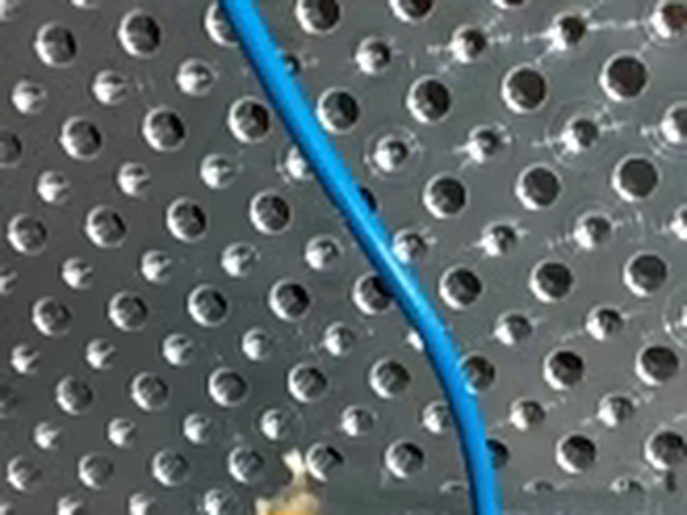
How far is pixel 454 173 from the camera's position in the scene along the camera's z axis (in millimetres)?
262

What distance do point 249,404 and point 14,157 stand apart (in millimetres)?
76

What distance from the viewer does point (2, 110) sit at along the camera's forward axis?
0.294m

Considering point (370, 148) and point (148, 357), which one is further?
point (148, 357)

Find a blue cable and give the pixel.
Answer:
[316,148]

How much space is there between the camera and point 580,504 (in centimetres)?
11.9

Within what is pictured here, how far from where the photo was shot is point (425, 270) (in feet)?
0.888

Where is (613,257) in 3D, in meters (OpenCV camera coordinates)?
(0.055, 0.000, 0.255)

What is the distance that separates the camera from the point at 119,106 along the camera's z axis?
0.284m

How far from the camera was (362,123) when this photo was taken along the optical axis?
26.6 cm

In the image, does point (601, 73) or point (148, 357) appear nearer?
point (601, 73)

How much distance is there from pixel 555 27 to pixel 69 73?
106 millimetres

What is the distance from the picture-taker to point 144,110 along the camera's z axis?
28.2 centimetres

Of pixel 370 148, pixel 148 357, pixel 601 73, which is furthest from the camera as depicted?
pixel 148 357

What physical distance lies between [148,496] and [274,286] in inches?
2.66

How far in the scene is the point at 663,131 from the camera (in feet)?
0.800

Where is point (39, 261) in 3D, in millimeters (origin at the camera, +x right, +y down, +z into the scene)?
(-69, 1, 302)

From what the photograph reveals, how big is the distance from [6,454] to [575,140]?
16.5 centimetres
